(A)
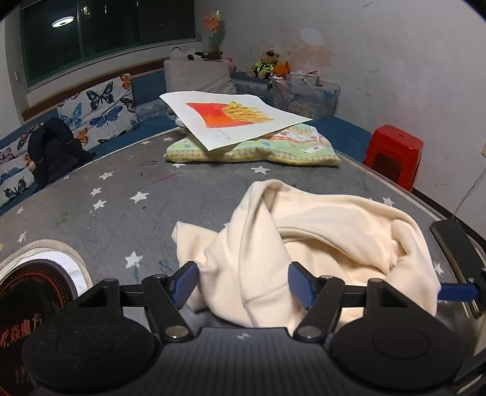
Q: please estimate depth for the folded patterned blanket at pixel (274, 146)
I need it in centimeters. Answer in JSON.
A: {"estimate_cm": 37.0}
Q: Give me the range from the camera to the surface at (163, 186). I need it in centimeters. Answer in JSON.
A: {"estimate_cm": 33.7}
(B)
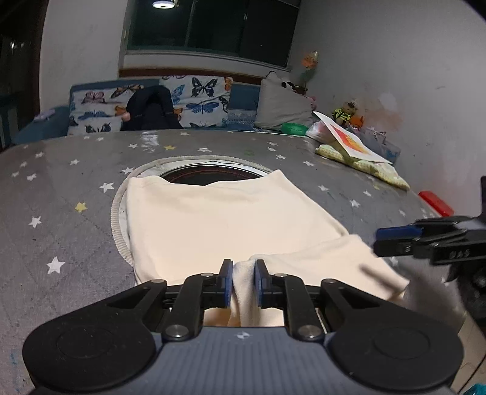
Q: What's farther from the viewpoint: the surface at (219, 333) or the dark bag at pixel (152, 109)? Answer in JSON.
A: {"estimate": "dark bag at pixel (152, 109)"}
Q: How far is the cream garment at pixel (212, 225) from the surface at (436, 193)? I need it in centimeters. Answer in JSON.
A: {"estimate_cm": 177.7}
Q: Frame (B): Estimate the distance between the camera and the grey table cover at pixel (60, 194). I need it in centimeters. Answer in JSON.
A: {"estimate_cm": 26.6}
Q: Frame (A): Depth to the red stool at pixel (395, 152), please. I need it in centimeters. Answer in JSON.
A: {"estimate_cm": 94.8}
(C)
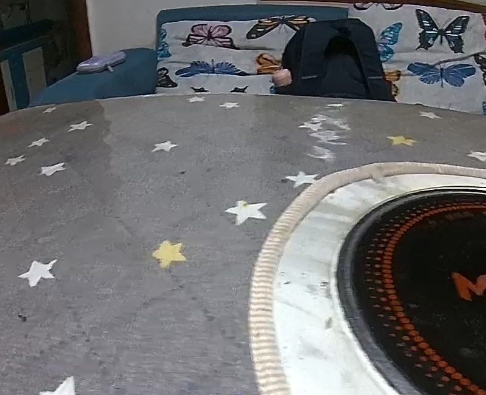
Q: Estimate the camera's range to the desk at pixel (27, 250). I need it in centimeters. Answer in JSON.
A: {"estimate_cm": 25.7}
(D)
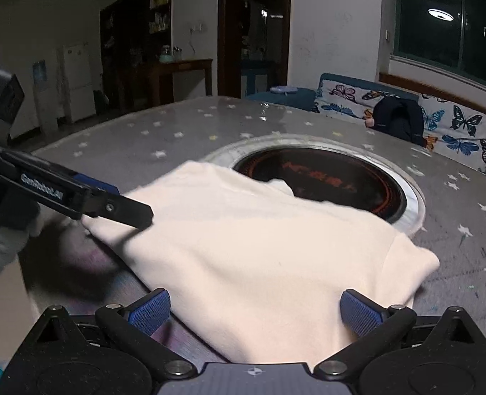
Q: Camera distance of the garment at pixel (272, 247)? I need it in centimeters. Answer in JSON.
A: {"estimate_cm": 17.8}
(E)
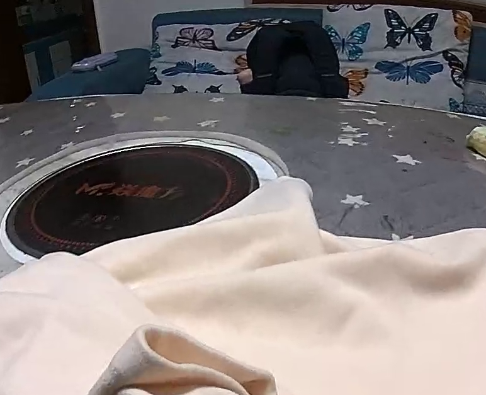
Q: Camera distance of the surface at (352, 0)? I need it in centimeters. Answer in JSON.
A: {"estimate_cm": 217.4}
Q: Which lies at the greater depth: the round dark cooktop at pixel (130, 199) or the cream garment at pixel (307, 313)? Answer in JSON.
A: {"estimate": "round dark cooktop"}
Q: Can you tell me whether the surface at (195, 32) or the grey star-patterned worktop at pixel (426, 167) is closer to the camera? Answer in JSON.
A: {"estimate": "grey star-patterned worktop at pixel (426, 167)"}
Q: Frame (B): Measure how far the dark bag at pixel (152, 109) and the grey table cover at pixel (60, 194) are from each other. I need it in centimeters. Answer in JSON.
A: {"estimate_cm": 120.7}
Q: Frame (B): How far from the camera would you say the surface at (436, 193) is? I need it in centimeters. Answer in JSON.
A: {"estimate_cm": 123.7}
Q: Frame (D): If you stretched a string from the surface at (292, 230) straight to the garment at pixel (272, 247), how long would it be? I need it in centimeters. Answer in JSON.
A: {"estimate_cm": 2.5}
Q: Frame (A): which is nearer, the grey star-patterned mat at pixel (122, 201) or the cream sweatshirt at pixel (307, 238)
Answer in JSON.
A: {"estimate": "cream sweatshirt"}
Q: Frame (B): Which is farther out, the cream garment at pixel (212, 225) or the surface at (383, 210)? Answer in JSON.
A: {"estimate": "surface at (383, 210)"}
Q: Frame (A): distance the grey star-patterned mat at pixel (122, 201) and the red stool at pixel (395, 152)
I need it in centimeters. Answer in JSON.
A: {"estimate_cm": 119.6}
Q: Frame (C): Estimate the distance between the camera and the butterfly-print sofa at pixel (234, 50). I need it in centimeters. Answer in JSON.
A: {"estimate_cm": 168.1}
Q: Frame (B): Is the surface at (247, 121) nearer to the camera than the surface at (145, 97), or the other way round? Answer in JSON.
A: {"estimate": "surface at (145, 97)"}
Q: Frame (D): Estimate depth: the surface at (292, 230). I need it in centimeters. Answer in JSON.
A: {"estimate_cm": 19.3}
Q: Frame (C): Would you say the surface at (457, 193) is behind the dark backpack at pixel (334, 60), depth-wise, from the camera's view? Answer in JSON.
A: {"estimate": false}
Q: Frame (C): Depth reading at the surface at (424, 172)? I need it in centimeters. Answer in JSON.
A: {"estimate_cm": 33.5}
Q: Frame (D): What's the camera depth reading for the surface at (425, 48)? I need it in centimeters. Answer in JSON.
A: {"estimate_cm": 180.7}
